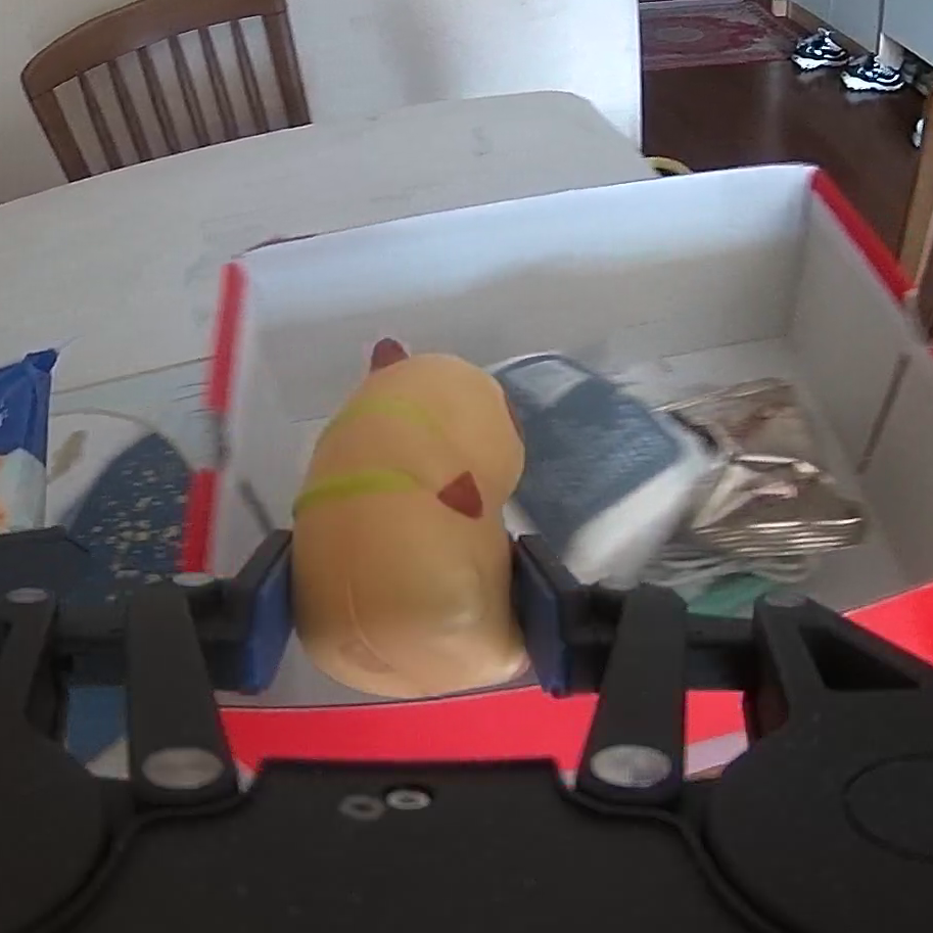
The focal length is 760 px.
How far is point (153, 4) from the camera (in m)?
1.033
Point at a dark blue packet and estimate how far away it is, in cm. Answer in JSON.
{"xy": [592, 461], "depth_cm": 23.9}
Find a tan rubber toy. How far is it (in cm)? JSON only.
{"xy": [408, 522], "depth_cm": 11.2}
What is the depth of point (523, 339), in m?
0.360
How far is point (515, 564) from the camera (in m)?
0.117
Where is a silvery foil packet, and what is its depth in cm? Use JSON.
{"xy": [765, 481], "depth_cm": 25.0}
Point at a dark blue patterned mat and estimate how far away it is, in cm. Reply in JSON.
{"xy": [132, 502], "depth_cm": 37.0}
